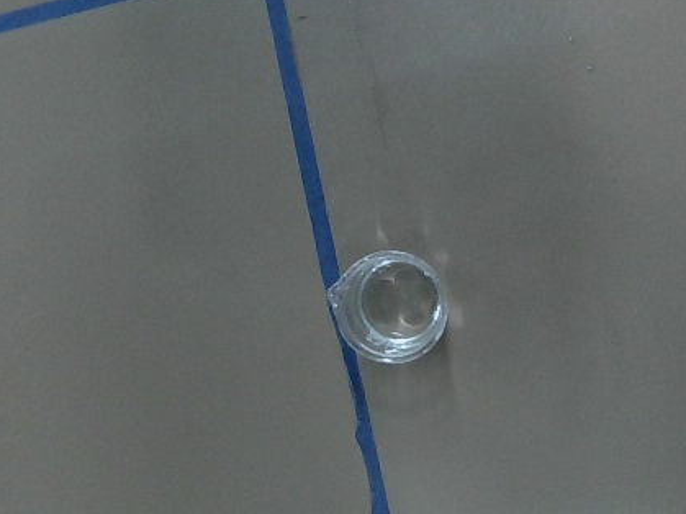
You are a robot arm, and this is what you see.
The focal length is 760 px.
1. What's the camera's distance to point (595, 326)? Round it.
15in
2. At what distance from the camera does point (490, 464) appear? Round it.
15in
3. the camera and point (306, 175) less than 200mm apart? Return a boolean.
False
